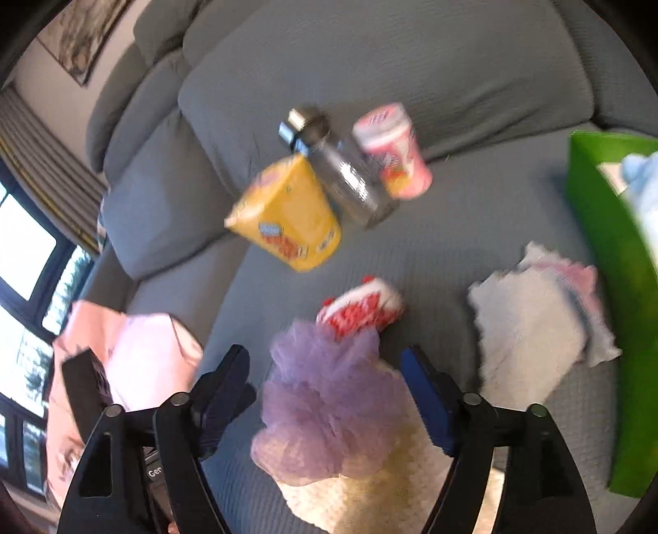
<question>Now find how far the white towel located at x=531, y=329 is from the red-and-white fuzzy sock located at x=362, y=308. Give it in cm. Tell me briefly.</question>
<answer>Estimated: 12.1 centimetres.</answer>
<question>how about the cream knitted cloth located at x=370, y=489, is it farther than 30 centimetres from the camera
Yes or no?</question>
<answer>no</answer>
<question>Tell me the depth offset from the white towel located at x=531, y=329 to the red-and-white fuzzy sock located at x=362, y=308. Give it in cm. Answer in a sentence.</question>
<answer>The gap is 7.4 centimetres.</answer>
